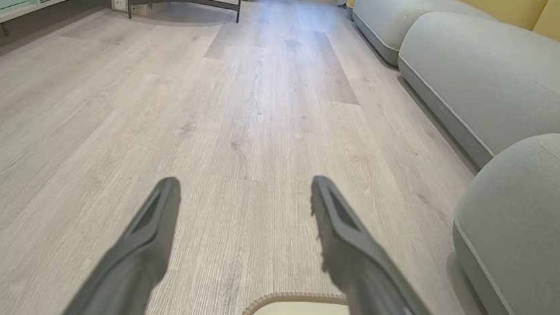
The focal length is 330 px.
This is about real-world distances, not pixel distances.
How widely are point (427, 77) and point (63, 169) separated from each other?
1.406 meters

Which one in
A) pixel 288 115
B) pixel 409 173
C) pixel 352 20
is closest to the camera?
pixel 409 173

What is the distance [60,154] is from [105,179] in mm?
168

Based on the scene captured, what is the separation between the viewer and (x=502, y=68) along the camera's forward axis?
41.15 inches

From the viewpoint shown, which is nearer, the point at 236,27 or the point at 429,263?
the point at 429,263

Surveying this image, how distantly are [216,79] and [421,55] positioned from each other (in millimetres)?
932

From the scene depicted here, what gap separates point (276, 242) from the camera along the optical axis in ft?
2.428

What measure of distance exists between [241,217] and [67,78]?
37.27 inches

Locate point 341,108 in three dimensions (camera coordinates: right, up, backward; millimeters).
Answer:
(253, 207, -1392)

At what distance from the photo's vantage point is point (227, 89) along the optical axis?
4.384 ft

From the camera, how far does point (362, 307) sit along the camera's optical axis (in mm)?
71

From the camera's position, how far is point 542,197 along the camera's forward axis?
538 mm

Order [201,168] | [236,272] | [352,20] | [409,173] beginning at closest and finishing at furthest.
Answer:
[236,272], [201,168], [409,173], [352,20]

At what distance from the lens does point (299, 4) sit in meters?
3.214

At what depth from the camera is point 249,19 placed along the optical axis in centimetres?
236.6

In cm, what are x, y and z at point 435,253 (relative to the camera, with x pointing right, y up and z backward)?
(36.1, -22.3, -80.3)

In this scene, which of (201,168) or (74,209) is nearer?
(74,209)

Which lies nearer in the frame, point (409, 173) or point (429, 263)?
point (429, 263)

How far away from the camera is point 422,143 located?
1.245 meters

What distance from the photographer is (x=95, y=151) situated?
0.879 m

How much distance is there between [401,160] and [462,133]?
243mm

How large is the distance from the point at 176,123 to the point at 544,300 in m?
0.973

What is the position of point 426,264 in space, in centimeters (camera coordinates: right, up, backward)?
(32.6, -23.9, -77.0)
